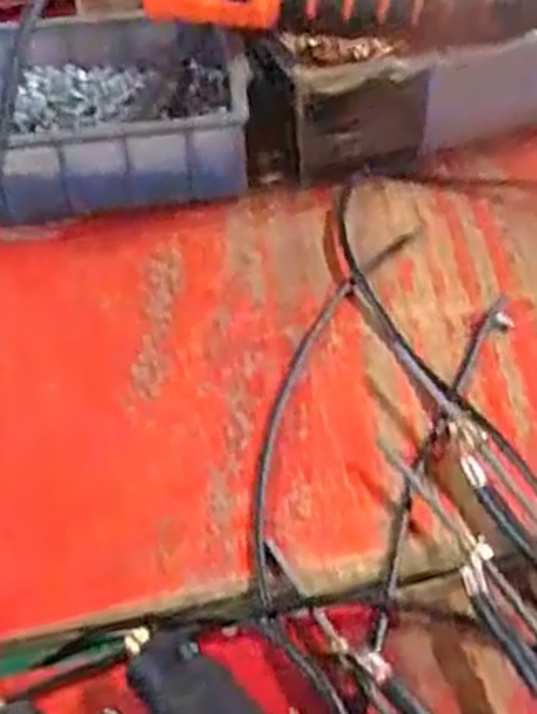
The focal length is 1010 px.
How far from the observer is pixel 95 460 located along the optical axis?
410 millimetres

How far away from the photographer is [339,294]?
0.446 metres

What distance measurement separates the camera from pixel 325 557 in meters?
0.367

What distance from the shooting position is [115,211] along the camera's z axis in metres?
0.489

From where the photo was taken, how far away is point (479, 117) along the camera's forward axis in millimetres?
478

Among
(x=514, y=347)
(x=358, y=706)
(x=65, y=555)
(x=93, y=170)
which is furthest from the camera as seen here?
(x=93, y=170)

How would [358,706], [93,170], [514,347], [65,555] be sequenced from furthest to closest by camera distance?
1. [93,170]
2. [514,347]
3. [65,555]
4. [358,706]

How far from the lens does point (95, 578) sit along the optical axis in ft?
1.222

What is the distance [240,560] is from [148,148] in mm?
194

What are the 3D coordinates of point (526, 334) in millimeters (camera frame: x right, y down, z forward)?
(110, -9, 422)

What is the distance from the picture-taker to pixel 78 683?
1.165 ft

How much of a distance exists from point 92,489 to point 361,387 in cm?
11.4

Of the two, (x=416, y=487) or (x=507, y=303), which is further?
(x=507, y=303)

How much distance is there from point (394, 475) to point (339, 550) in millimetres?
38

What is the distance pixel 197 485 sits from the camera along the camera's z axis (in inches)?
15.58

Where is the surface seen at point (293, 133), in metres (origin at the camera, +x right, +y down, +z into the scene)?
(0.012, -0.105, 0.467)

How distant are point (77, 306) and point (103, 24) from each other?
0.490 feet

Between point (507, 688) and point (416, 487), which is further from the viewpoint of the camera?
point (416, 487)

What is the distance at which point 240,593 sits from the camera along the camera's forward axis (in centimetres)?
36.2

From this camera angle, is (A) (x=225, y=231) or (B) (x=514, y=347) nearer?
(B) (x=514, y=347)

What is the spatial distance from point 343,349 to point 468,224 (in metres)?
0.094

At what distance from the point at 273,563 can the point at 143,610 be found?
0.048 meters

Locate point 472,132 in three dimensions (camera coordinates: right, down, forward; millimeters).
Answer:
(100, -111, 484)
